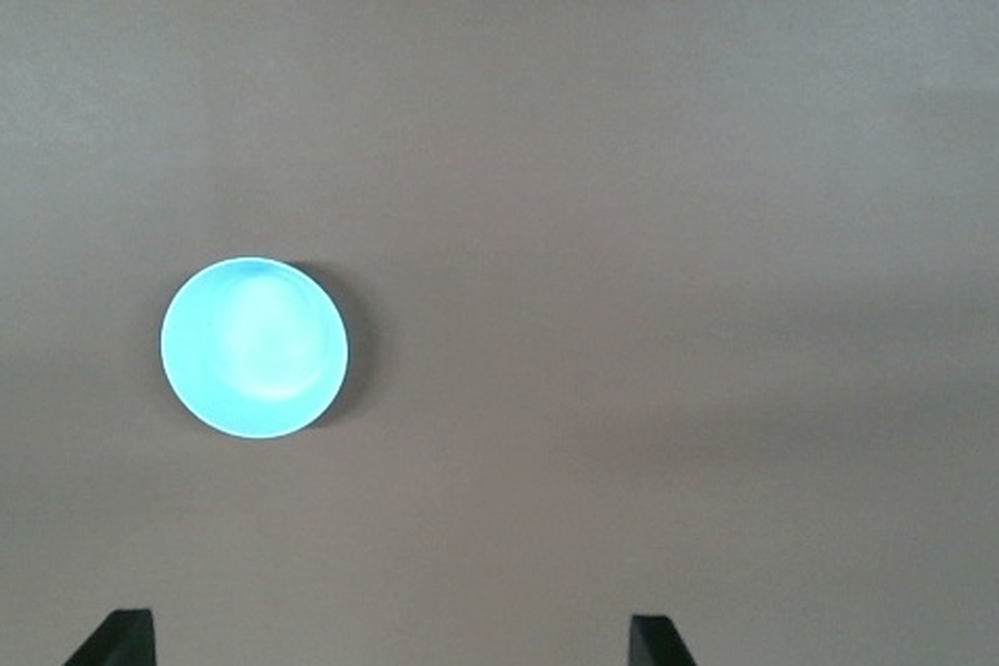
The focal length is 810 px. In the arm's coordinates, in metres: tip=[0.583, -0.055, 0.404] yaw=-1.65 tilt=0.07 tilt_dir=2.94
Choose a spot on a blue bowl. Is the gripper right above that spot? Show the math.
Blue bowl: at (254, 348)
Spot straight below the gripper: (436, 319)
Gap right in the image ≈ -0.126 m
Gap up in the image ≈ -0.019 m
Image right, in the arm's axes = (cos(yaw), sin(yaw)) = (cos(-1.65), sin(-1.65)) = (-0.079, -0.997)
Image up, in the arm's axes = (-sin(yaw), cos(yaw)) = (0.997, -0.079)
Move = gap right · image right + gap up · image up = -0.126 · (-0.079, -0.997) + (-0.019) · (0.997, -0.079) = (-0.009, 0.127) m
Goal = tip + move = (0.583, -0.055) + (-0.009, 0.127) = (0.574, 0.072) m
Distance to move = √((-0.009)² + 0.127²) = 0.127 m
Lined up (within 0.02 m)? 0.127 ≥ 0.02, so no
